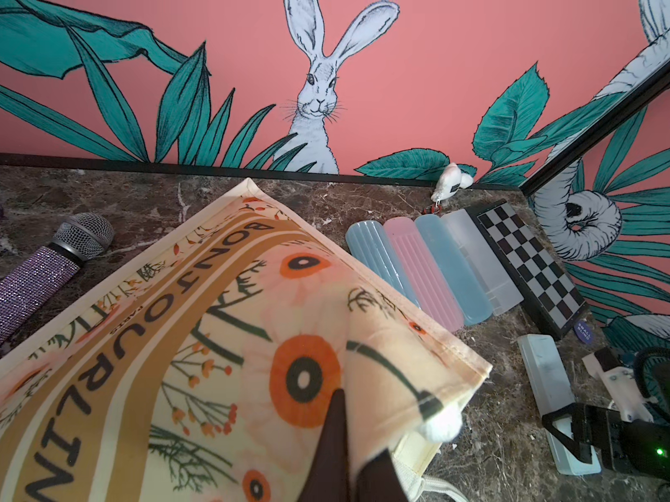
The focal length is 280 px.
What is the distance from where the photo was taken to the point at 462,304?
50.0 centimetres

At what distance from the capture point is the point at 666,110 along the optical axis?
1.726 feet

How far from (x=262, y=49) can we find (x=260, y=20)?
33 millimetres

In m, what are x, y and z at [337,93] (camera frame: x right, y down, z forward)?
(0.005, -0.241, 0.455)

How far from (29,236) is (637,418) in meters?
0.791

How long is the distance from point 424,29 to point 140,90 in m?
0.407

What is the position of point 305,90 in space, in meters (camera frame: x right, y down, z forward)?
(-0.045, -0.237, 0.440)

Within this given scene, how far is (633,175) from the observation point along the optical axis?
1.908ft

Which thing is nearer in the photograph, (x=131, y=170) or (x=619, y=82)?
(x=131, y=170)

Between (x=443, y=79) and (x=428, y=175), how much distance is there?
0.242 m

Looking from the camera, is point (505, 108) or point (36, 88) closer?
point (36, 88)

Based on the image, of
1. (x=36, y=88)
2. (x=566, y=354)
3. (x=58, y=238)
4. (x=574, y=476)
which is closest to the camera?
(x=58, y=238)

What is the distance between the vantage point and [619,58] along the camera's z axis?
491 millimetres

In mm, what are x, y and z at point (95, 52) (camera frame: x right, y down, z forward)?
(-286, -224, 348)

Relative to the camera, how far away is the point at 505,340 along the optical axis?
0.510 meters

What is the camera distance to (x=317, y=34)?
377mm

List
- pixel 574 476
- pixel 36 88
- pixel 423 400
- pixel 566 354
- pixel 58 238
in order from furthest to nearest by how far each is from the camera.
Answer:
1. pixel 566 354
2. pixel 574 476
3. pixel 36 88
4. pixel 58 238
5. pixel 423 400

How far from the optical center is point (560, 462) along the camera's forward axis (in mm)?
424

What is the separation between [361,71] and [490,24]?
20.5cm

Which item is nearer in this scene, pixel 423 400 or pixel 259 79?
pixel 423 400

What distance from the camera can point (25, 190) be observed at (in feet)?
1.311

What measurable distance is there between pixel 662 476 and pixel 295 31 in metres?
0.666

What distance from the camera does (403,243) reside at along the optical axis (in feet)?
1.713
